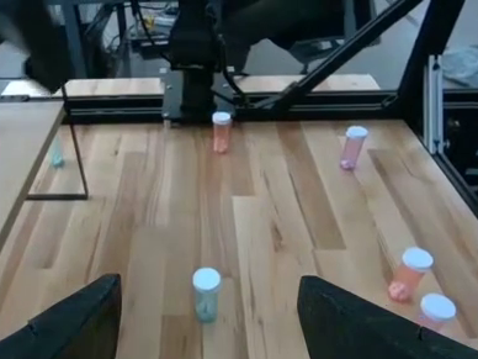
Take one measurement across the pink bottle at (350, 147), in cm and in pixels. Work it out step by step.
True size ≈ 6.2 cm
Edges: (343, 168), (359, 126)
Size in pixels = sqrt((359 - 343)^2 + (168 - 126)^2) = 45 px
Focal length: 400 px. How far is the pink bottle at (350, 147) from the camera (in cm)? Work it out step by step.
Distance = focal length * true size / size in pixels = 400 * 6.2 / 45 = 55.1 cm
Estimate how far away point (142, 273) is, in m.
0.461
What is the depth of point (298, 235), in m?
0.497
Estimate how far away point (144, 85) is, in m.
0.779
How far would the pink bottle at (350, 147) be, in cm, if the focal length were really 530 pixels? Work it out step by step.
Distance = focal length * true size / size in pixels = 530 * 6.2 / 45 = 73.0 cm
